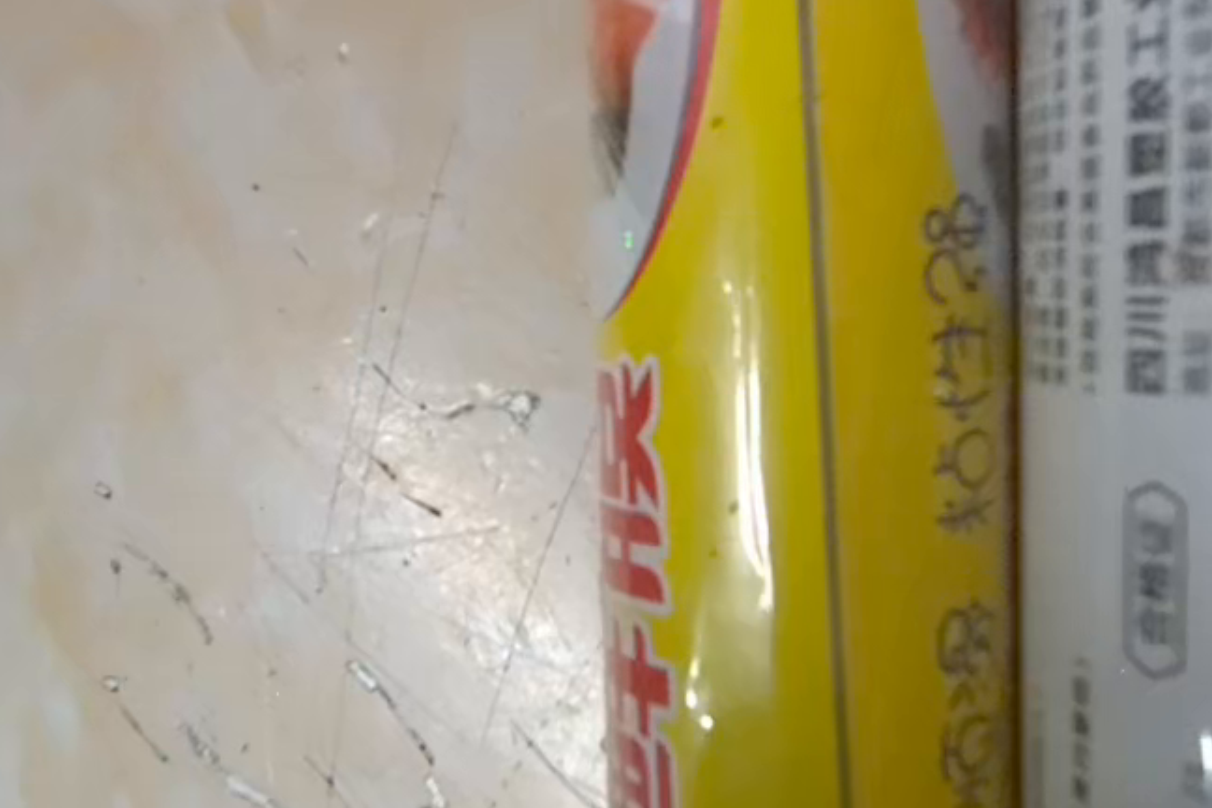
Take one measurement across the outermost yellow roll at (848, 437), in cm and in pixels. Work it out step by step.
Real span ≈ 3.6 cm
Edge pixels: (601, 444), (1011, 433)
Apparent span = √((1011 − 601)² + (444 − 433)²) = 410 px
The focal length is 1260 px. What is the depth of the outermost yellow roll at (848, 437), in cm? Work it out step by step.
Depth = focal length × real span ÷ apparent span = 1260 × 3.6 ÷ 410 = 11.1 cm
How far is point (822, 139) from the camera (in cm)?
10.3
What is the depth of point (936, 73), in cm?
10.4
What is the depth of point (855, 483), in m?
0.105
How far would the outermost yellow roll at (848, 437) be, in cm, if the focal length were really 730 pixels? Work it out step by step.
Depth = focal length × real span ÷ apparent span = 730 × 3.6 ÷ 410 = 6.4 cm
